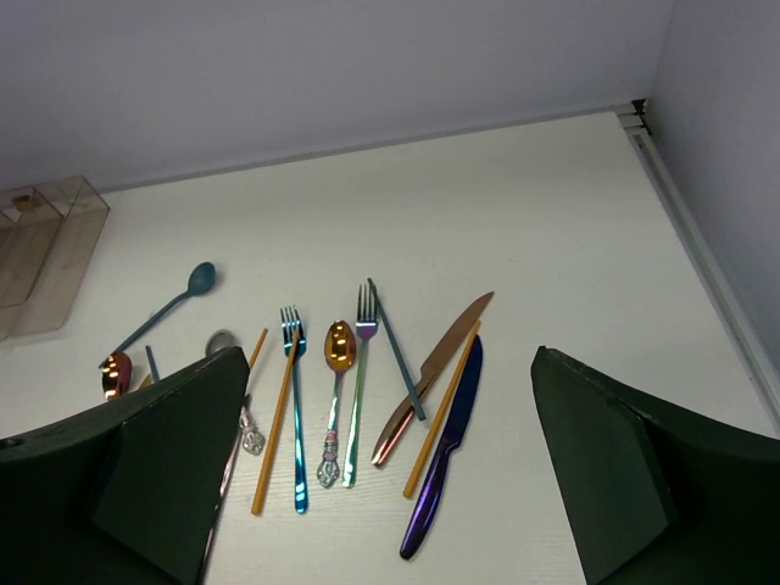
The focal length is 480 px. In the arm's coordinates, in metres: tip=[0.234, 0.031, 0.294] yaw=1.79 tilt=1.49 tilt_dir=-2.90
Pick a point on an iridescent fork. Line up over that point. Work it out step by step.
Iridescent fork: at (367, 326)
Going straight down, the gripper lands at: (456, 530)
Gap right in the image ≈ -0.079 m
Gap up in the image ≈ 0.199 m
Image right, in the arm's axes = (cos(yaw), sin(yaw)) = (cos(1.79), sin(1.79)) = (-0.217, 0.976)
Image up, in the arm's axes = (-sin(yaw), cos(yaw)) = (-0.976, -0.217)
Move = gap right · image right + gap up · image up = -0.079 · (-0.217, 0.976) + 0.199 · (-0.976, -0.217) = (-0.177, -0.120) m
New position = tip + move = (0.234, 0.031) + (-0.177, -0.120) = (0.057, -0.089) m
Length of the move = √((-0.177)² + (-0.120)²) = 0.214 m
Already lined up (within 0.02 m)? 0.214 ≥ 0.02, so no
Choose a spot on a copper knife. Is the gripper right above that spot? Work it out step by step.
Copper knife: at (458, 329)
Going straight down, the gripper lands at: (456, 530)
Gap right in the image ≈ 0.017 m
Gap up in the image ≈ 0.187 m
Image right, in the arm's axes = (cos(yaw), sin(yaw)) = (cos(1.79), sin(1.79)) = (-0.217, 0.976)
Image up, in the arm's axes = (-sin(yaw), cos(yaw)) = (-0.976, -0.217)
Move = gap right · image right + gap up · image up = 0.017 · (-0.217, 0.976) + 0.187 · (-0.976, -0.217) = (-0.186, -0.024) m
New position = tip + move = (0.234, 0.031) + (-0.186, -0.024) = (0.048, 0.007) m
Length of the move = √((-0.186)² + (-0.024)²) = 0.188 m
Lined up (within 0.02 m)? 0.188 ≥ 0.02, so no
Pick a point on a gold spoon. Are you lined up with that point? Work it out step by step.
Gold spoon: at (339, 340)
Going straight down, the gripper lands at: (456, 530)
Gap right in the image ≈ -0.103 m
Gap up in the image ≈ 0.175 m
Image right, in the arm's axes = (cos(yaw), sin(yaw)) = (cos(1.79), sin(1.79)) = (-0.217, 0.976)
Image up, in the arm's axes = (-sin(yaw), cos(yaw)) = (-0.976, -0.217)
Move = gap right · image right + gap up · image up = -0.103 · (-0.217, 0.976) + 0.175 · (-0.976, -0.217) = (-0.148, -0.139) m
New position = tip + move = (0.234, 0.031) + (-0.148, -0.139) = (0.086, -0.108) m
Length of the move = √((-0.148)² + (-0.139)²) = 0.203 m
Lined up (within 0.02 m)? 0.203 ≥ 0.02, so no
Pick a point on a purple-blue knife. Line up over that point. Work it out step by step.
Purple-blue knife: at (451, 439)
Going straight down, the gripper lands at: (456, 530)
Gap right in the image ≈ 0.001 m
Gap up in the image ≈ 0.074 m
Image right, in the arm's axes = (cos(yaw), sin(yaw)) = (cos(1.79), sin(1.79)) = (-0.217, 0.976)
Image up, in the arm's axes = (-sin(yaw), cos(yaw)) = (-0.976, -0.217)
Move = gap right · image right + gap up · image up = 0.001 · (-0.217, 0.976) + 0.074 · (-0.976, -0.217) = (-0.072, -0.015) m
New position = tip + move = (0.234, 0.031) + (-0.072, -0.015) = (0.162, 0.016) m
Length of the move = √((-0.072)² + (-0.015)²) = 0.074 m
Already lined up (within 0.02 m)? 0.074 ≥ 0.02, so no
